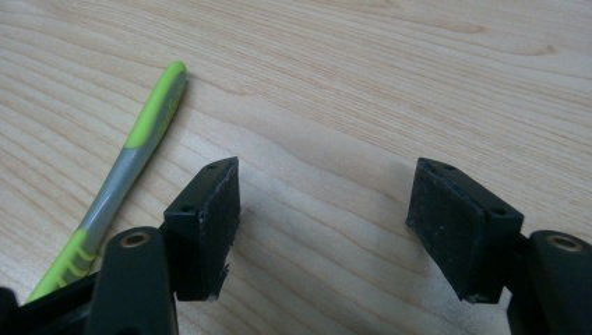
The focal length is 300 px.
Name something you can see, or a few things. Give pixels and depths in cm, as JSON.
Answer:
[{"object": "toothbrush handle", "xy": [133, 150], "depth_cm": 10.8}]

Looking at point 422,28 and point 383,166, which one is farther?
point 422,28

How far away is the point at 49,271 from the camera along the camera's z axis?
8.1 cm

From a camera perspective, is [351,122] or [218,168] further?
[351,122]

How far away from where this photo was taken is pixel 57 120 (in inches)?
5.09

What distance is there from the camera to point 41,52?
0.15m

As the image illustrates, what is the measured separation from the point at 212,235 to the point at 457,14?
0.560ft

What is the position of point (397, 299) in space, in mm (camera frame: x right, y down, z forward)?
(31, 41, 93)

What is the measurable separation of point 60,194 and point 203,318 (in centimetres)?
7.2

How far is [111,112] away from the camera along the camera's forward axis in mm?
131

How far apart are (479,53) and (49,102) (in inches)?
7.93

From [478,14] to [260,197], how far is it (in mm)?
153

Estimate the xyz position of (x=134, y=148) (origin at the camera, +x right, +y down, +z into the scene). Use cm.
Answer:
(-5.8, -0.7, 10.9)

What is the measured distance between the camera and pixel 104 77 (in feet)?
0.47

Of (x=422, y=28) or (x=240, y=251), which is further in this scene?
(x=422, y=28)

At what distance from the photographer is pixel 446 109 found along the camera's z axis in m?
0.13

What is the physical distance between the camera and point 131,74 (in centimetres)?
14.2

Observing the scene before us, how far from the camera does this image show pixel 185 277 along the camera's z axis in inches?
2.60
